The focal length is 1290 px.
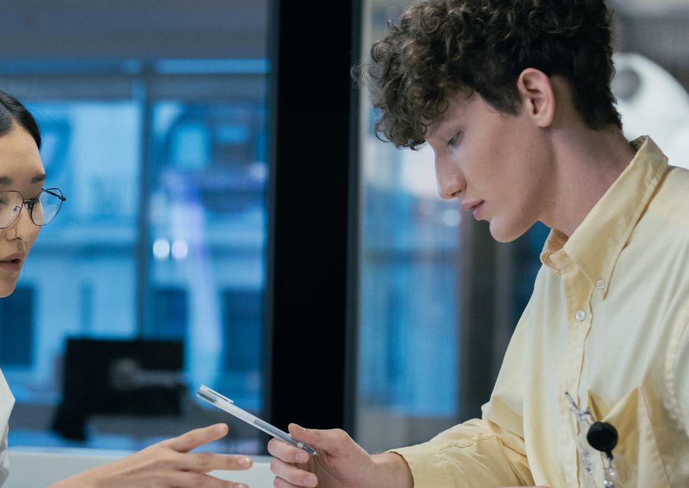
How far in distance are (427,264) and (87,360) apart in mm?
2452

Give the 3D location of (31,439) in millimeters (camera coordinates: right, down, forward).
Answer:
(-2652, 1662, 10735)

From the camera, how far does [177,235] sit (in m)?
11.8

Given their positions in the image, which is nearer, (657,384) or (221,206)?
(657,384)

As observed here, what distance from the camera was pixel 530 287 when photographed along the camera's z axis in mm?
5448

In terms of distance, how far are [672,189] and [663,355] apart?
26cm

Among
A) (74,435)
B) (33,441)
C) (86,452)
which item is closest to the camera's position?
(86,452)

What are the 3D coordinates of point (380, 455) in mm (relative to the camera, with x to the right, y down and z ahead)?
(55, 319, 1937)

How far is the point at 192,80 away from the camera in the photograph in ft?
36.8

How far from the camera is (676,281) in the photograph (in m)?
1.62

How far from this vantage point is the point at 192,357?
11.8 meters

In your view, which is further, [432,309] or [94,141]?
[94,141]

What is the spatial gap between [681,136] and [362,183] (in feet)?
4.25

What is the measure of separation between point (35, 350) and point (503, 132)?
10968mm

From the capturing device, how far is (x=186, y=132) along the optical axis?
11.9 metres

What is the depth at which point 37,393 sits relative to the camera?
38.3 feet

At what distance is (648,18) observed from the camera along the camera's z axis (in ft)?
17.8

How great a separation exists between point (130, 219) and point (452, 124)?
1004cm

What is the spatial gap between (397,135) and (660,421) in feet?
1.99

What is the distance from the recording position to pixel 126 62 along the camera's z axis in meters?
11.0

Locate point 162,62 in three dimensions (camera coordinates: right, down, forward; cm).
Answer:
(-155, -155, 1100)

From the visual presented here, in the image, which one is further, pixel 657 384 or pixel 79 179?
pixel 79 179

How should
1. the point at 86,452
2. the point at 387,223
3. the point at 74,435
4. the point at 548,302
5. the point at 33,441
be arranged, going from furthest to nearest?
the point at 33,441 → the point at 74,435 → the point at 387,223 → the point at 86,452 → the point at 548,302
